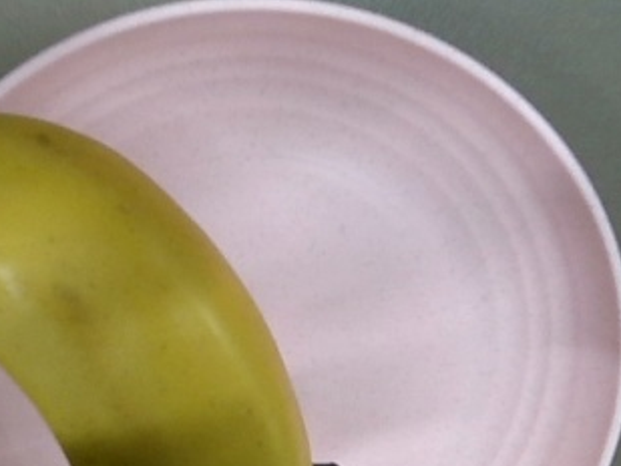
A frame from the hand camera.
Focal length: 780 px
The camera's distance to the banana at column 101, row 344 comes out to 4 inches.
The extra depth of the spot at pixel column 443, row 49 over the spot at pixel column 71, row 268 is 3 inches.
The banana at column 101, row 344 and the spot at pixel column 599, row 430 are 6 inches apart.
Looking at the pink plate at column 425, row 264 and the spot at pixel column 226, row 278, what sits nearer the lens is the spot at pixel column 226, row 278.
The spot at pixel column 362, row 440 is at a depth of 9 inches.
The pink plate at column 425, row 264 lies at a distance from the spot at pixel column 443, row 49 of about 2 inches.
